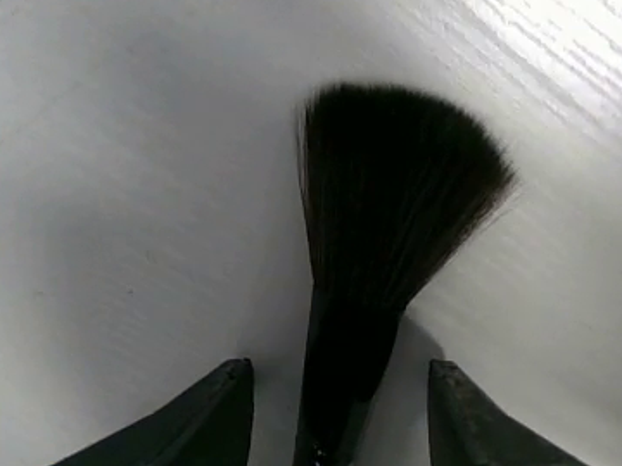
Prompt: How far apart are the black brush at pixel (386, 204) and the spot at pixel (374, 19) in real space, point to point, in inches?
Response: 1.3 in.

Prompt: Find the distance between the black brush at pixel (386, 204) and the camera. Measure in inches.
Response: 5.2 in.

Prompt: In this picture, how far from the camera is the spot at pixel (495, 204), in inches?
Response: 5.3 in.

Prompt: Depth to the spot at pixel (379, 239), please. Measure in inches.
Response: 5.3 in.

